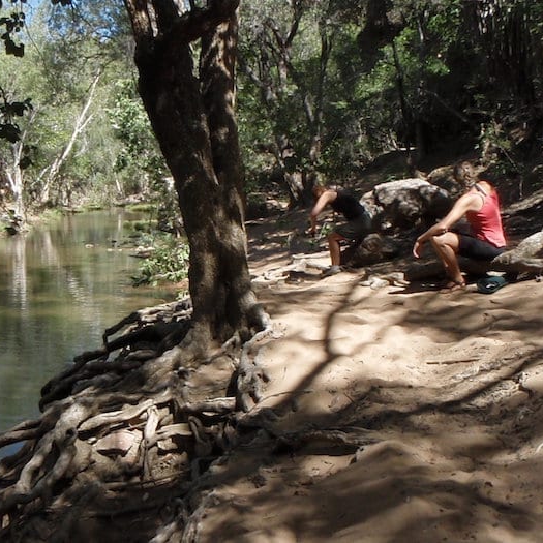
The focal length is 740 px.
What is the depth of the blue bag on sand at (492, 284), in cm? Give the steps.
Opposite edges: (476, 286), (508, 282)
True size ≈ 29.7 cm
Size in the image = √((508 − 476)² + (286 − 282)²) = 32 px
Depth = focal length × true size ÷ size in the image = 740 × 29.7 ÷ 32 = 686.8 cm
